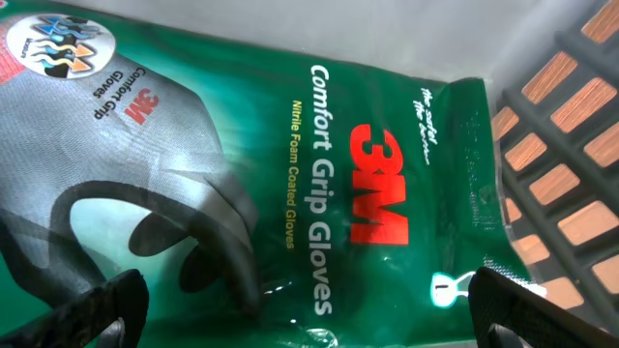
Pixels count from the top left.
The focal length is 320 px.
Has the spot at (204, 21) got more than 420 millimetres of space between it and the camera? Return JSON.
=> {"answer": false}
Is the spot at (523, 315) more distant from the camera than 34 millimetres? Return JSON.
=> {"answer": true}
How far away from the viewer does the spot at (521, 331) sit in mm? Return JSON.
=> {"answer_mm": 71}
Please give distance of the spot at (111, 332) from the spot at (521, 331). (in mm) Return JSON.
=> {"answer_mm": 101}
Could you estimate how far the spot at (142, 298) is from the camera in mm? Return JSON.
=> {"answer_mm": 91}
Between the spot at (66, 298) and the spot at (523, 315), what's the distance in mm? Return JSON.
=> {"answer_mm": 137}
